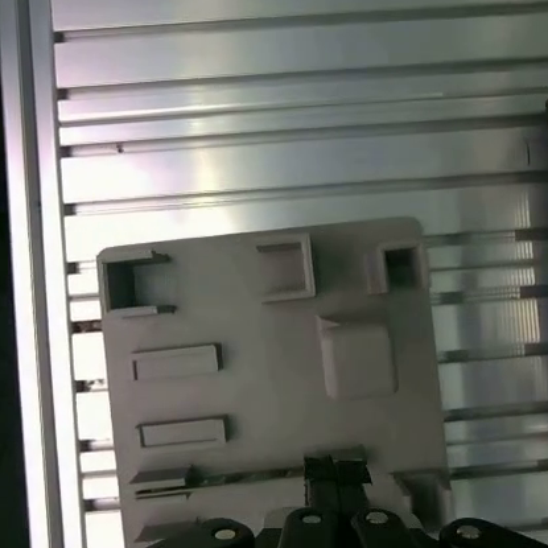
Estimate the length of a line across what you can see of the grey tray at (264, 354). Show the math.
Real span ≈ 21.8 cm
Edges: (109, 401), (438, 371)
Span in the image = √((438 - 109)² + (401 - 371)²) = 330 px
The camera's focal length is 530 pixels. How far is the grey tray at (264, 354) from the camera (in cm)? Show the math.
Distance from the camera = focal length × real span / span in the image = 530 × 21.8 / 330 = 35.0 cm
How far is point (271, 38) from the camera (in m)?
0.357
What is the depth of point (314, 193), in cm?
35.5
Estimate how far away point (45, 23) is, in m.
0.355
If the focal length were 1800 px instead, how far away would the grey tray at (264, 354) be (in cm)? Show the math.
Distance from the camera = focal length × real span / span in the image = 1800 × 21.8 / 330 = 118.9 cm
